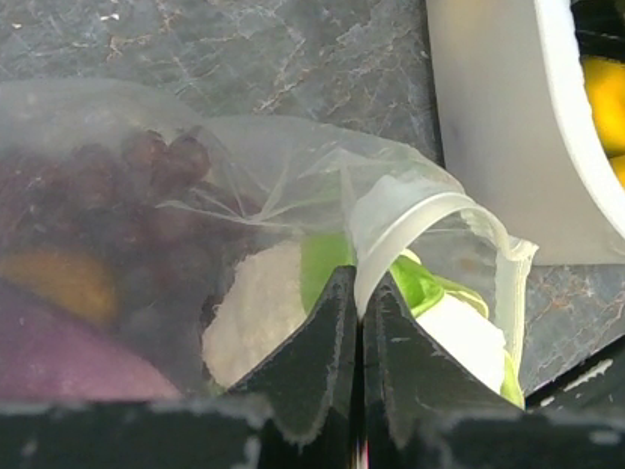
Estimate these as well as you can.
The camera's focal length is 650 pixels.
deeper of point <592, 373> and point <176, 347> ... Point <592, 373>
point <115, 150> camera distance ... 329 mm
spatial distance point <79, 153> to point <115, 150> ... 17 mm
